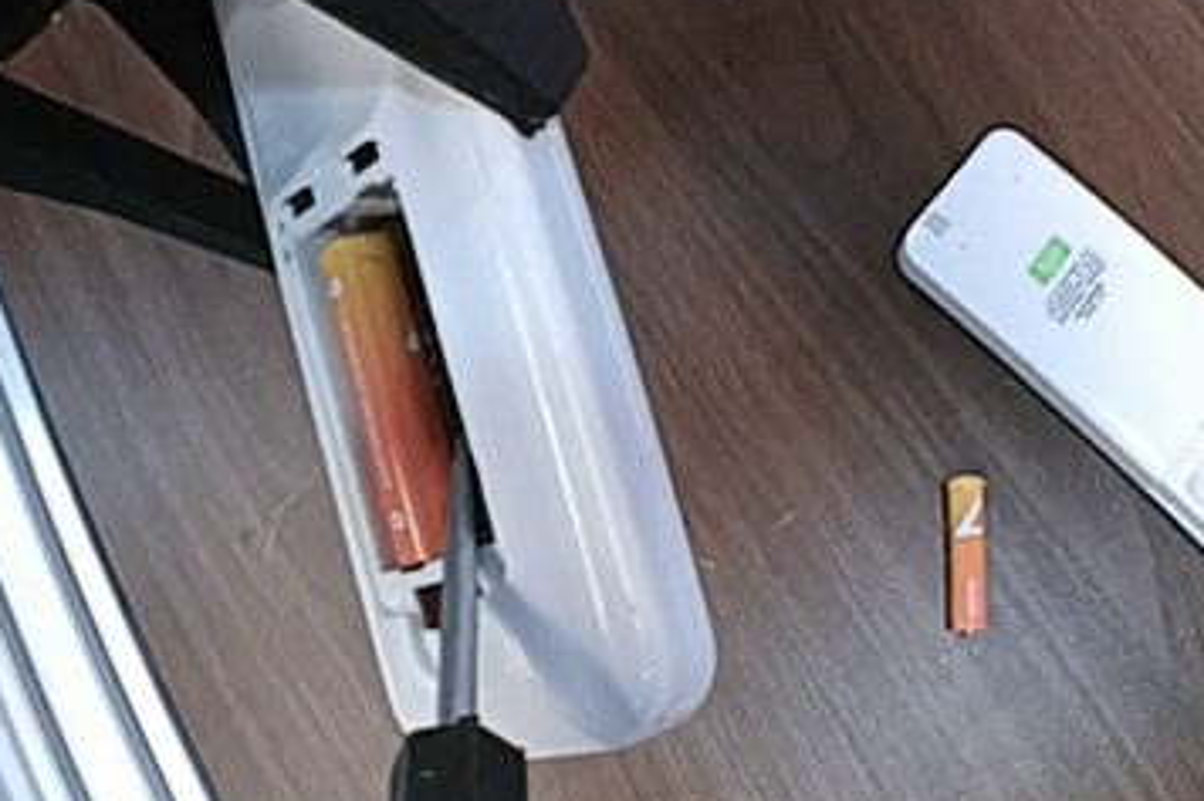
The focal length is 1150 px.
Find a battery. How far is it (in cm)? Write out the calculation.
Position in the image: (363, 268)
Edges: (360, 231), (429, 562)
Size in pixels = √((429 − 360)² + (562 − 231)²) = 338 px
Physical size ≈ 4.3 cm
Depth = focal length × physical size ÷ size in pixels = 1150 × 4.3 ÷ 338 = 14.6 cm
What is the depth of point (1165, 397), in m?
0.28
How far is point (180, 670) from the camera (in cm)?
35.3
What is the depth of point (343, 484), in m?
0.15
